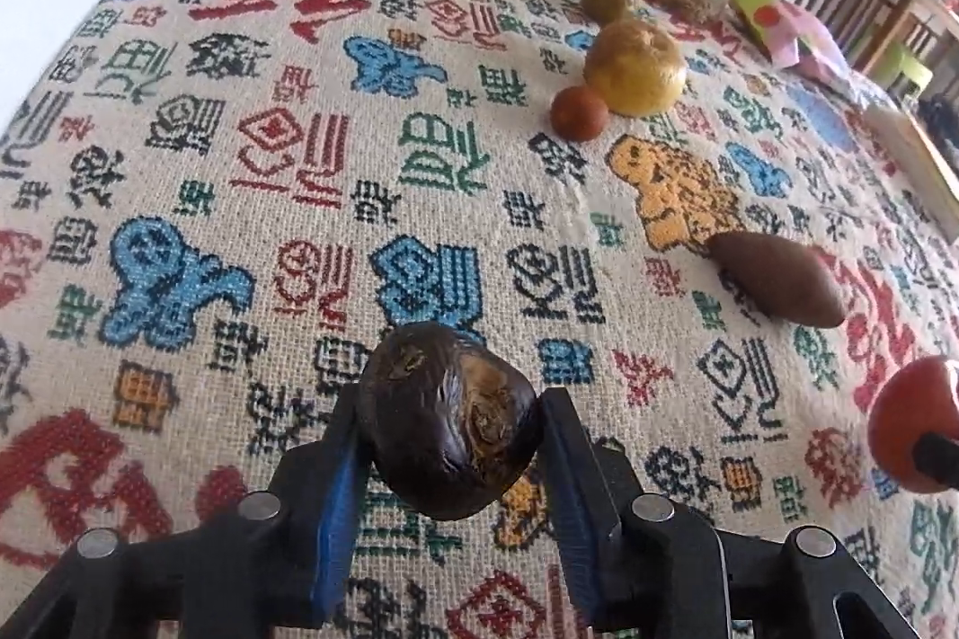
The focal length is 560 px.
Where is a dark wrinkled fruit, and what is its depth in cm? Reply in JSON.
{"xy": [446, 412], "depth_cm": 10.0}
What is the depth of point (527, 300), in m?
0.226
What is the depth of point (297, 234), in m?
0.217
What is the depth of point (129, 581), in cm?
6.0
